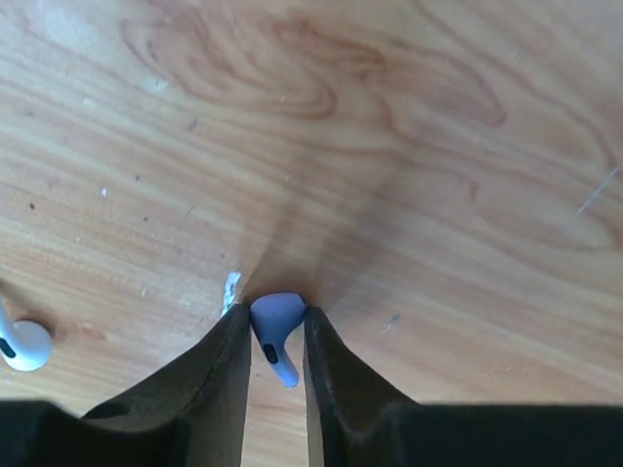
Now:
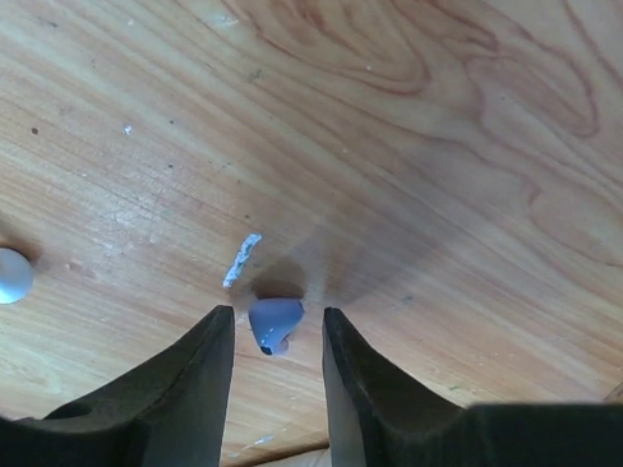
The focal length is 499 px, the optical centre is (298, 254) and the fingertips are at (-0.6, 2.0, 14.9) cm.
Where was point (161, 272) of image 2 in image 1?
[161, 324]
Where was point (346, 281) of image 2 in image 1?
[330, 308]
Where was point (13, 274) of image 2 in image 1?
[33, 342]
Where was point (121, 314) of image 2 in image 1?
[135, 374]
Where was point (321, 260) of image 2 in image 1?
[300, 290]
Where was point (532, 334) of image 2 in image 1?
[537, 341]
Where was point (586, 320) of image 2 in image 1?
[586, 316]
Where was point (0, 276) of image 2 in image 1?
[21, 343]
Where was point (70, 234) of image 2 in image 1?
[77, 298]
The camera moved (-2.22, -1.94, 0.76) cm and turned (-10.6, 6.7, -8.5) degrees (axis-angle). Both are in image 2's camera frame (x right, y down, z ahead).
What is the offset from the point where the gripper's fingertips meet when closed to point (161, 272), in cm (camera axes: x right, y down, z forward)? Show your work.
Match in image 1: (161, 324)
Lens distortion: small
Without the rotation = (161, 324) rotated by (10.6, -6.7, 8.5) degrees = (94, 206)
Parallax in x = 94 − 161 = -67 px
Pixels from centre = 94 − 298 = -204 px
Depth = (focal length × move right − pixels from centre × move ahead) ÷ parallax = (499 × (-2.22) − (-204) × 0.76) ÷ (-67) = (-1107.78 − (-155.04)) ÷ (-67) = -952.74 ÷ (-67) = 14.2 cm
Right of the camera = (x − centre x) × depth ÷ focal length = (161 − 298) × 14.2 ÷ 499 = -3.9 cm
Down from the camera = (y − centre y) × depth ÷ focal length = (272 − 254) × 14.2 ÷ 499 = 0.5 cm
From the fingertips = (right, down, depth) − fingertips = (-3.9, 0.5, 14.2) − (-0.6, 2.0, 14.9) = (-3.3, -1.5, -0.7) cm
If I closed now, would that point be between the fingertips? maybe
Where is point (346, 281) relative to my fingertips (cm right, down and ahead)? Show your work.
Match in image 1: (330, 308)
Lens distortion: small
Without the rotation = (330, 308) rotated by (10.6, -6.7, 8.5) degrees = (270, 215)
Parallax in x = 270 − 346 = -76 px
Pixels from centre = 270 − 298 = -28 px
Depth = (focal length × move right − pixels from centre × move ahead) ÷ parallax = (499 × (-2.22) − (-28) × 0.76) ÷ (-76) = (-1107.78 − (-21.28)) ÷ (-76) = -1086.5 ÷ (-76) = 14.3 cm
Right of the camera = (x − centre x) × depth ÷ focal length = (346 − 298) × 14.3 ÷ 499 = 1.4 cm
Down from the camera = (y − centre y) × depth ÷ focal length = (281 − 254) × 14.3 ÷ 499 = 0.8 cm
From the fingertips = (right, down, depth) − fingertips = (1.4, 0.8, 14.3) − (-0.6, 2.0, 14.9) = (2.0, -1.2, -0.6) cm
If I closed now, would that point be between the fingertips? maybe
